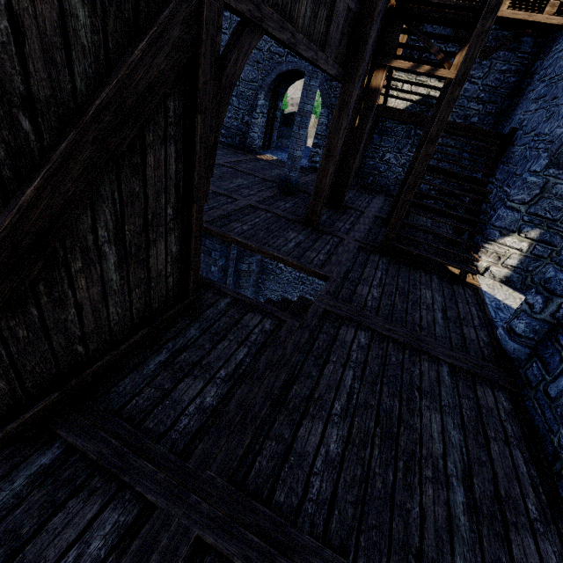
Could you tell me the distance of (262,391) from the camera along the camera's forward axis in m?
2.84

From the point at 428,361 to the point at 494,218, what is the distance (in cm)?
448

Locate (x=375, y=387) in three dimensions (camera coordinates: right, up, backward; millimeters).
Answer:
(1076, -1217, -3232)

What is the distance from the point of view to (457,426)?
9.94 ft

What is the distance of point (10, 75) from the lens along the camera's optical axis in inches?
51.3

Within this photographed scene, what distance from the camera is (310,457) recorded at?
2432mm

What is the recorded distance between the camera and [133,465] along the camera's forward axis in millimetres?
2068

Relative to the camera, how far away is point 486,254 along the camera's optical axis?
21.2 ft

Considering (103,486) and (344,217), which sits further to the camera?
(344,217)

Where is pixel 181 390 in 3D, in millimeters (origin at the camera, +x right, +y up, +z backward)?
(-957, -1042, -2699)

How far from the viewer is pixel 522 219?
591 centimetres

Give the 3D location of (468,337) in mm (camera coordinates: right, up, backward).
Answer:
(2980, -891, -4488)

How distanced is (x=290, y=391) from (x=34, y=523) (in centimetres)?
206

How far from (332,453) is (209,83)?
132 inches

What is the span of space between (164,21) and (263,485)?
3318 millimetres

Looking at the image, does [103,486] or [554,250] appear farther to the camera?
[554,250]

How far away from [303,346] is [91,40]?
3.20m

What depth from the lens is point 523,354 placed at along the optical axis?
384cm

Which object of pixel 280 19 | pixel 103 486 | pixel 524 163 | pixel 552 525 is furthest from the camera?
pixel 524 163

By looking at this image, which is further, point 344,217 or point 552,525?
point 344,217

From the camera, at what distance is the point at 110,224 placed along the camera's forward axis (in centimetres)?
209

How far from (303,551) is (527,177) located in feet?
23.8

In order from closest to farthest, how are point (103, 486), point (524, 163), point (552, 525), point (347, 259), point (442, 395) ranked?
point (103, 486)
point (552, 525)
point (442, 395)
point (347, 259)
point (524, 163)
